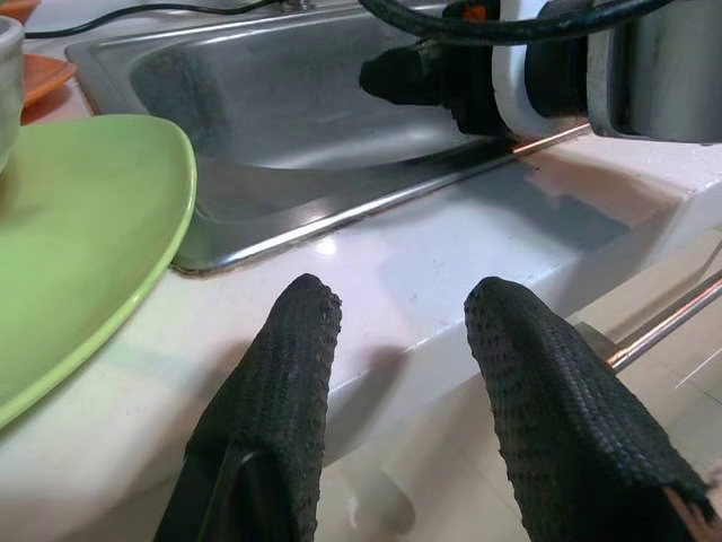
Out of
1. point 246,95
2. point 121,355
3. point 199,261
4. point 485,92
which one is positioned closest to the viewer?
point 121,355

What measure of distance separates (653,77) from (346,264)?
118 millimetres

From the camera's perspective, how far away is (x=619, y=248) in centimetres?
18.7

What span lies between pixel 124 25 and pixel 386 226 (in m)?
0.490

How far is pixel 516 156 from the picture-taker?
21.7 cm

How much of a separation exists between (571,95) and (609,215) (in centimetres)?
5.1

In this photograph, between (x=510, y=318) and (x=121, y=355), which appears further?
(x=121, y=355)

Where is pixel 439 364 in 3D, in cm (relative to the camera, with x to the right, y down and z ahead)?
(2.5, 3.1, 15.3)

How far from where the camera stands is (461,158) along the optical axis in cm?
21.2

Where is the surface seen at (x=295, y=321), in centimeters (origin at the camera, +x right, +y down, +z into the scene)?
(-1.2, 0.9, 8.0)

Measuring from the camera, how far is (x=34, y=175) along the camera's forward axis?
201 mm

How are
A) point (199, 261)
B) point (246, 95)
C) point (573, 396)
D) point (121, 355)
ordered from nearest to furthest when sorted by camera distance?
point (573, 396) → point (121, 355) → point (199, 261) → point (246, 95)

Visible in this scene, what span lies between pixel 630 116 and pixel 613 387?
0.452ft

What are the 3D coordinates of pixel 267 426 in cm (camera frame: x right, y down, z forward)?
(-1.3, 2.0, 6.1)

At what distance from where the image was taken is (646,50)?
14.5 cm

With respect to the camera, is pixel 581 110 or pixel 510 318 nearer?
pixel 510 318

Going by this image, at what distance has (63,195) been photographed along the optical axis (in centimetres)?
18.6

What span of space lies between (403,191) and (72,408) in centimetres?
13.7

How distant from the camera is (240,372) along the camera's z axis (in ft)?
0.229

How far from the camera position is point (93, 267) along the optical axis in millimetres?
147

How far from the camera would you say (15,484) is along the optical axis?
10.2cm

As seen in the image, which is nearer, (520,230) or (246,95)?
(520,230)

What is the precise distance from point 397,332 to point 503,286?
0.054 metres
